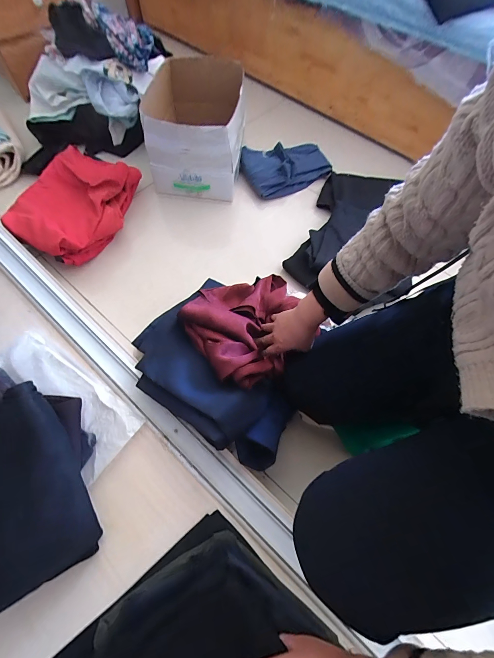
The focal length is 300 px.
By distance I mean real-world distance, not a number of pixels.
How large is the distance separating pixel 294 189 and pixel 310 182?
7.2cm

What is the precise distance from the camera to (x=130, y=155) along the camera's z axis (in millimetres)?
1056

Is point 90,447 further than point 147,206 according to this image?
No

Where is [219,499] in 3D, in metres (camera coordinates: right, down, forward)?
(-0.049, 0.306, 0.532)

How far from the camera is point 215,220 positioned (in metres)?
1.019

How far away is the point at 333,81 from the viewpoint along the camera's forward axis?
0.996 metres

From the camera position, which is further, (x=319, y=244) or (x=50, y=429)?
(x=319, y=244)

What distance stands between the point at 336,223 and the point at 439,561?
84.4 centimetres

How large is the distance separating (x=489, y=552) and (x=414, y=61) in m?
1.147

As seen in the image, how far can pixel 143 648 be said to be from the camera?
40.1 centimetres

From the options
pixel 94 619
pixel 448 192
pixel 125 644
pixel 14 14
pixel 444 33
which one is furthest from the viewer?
pixel 444 33

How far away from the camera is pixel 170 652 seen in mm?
399

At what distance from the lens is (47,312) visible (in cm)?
68.5

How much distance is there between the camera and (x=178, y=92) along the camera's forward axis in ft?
3.216

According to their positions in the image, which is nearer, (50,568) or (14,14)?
(50,568)

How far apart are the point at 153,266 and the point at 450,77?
100.6 cm

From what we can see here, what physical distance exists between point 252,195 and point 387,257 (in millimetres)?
712

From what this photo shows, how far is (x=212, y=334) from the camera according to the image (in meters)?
0.592

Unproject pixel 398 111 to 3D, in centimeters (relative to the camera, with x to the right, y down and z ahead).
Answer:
(50.9, -73.1, 99.8)

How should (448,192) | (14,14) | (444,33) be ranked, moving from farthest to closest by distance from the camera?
(444,33), (14,14), (448,192)

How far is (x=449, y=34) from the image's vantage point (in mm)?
781

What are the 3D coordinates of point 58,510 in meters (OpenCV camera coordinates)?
(-0.288, 0.278, 0.455)

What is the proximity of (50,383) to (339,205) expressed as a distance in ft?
3.031
